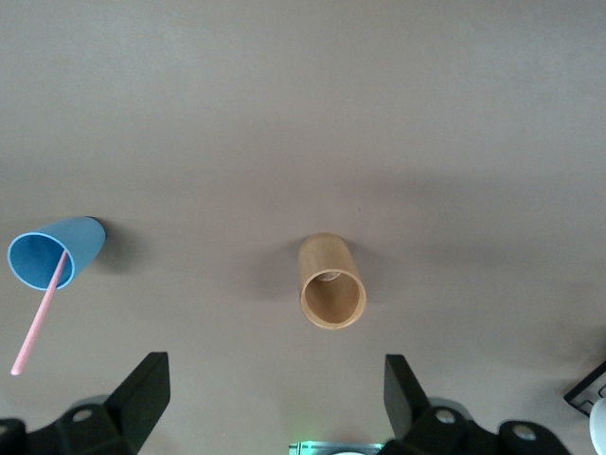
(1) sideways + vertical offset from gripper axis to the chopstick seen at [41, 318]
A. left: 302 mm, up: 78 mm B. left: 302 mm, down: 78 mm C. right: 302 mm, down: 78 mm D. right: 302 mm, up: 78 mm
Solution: B
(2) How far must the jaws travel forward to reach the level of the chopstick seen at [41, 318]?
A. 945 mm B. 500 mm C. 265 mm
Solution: C
